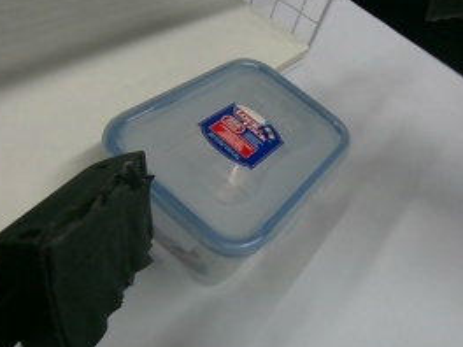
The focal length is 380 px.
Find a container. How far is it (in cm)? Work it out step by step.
Position in the image: (244, 144)
Edge pixels: (162, 95), (286, 219)
Size in pixels = √((286 − 162)² + (219 − 95)²) = 175 px
True size ≈ 9.0 cm
Distance = focal length × true size / size in pixels = 380 × 9.0 / 175 = 19.5 cm
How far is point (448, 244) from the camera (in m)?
0.281
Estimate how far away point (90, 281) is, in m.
0.068
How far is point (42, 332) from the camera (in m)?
0.060
